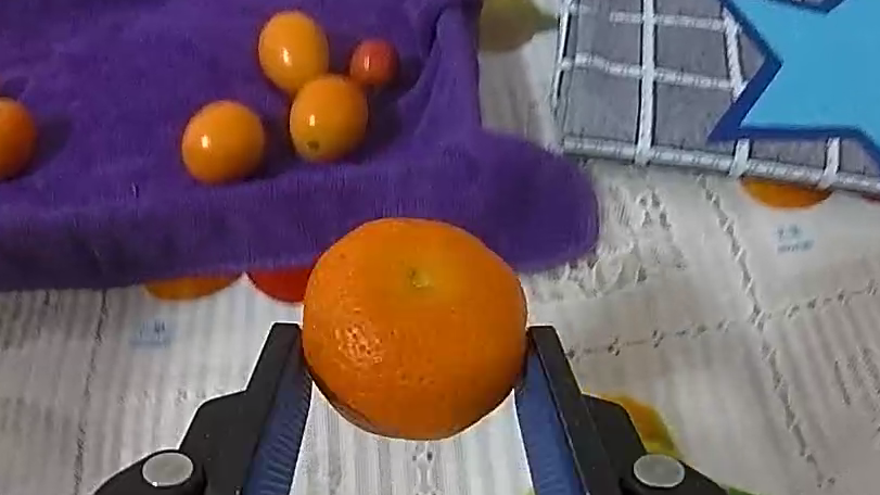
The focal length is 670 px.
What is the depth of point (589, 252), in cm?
23.5
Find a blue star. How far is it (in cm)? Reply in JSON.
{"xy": [847, 70], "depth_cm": 25.1}
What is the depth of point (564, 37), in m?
0.289
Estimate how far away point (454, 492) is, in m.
0.186
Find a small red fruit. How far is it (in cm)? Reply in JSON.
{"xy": [372, 60], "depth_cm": 28.4}
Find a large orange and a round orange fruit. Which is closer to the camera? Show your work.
Large orange: pixel (413, 319), depth ≈ 10.3 cm
Round orange fruit: pixel (293, 45), depth ≈ 28.9 cm
Comparison: 10.3 < 28.9
Answer: large orange
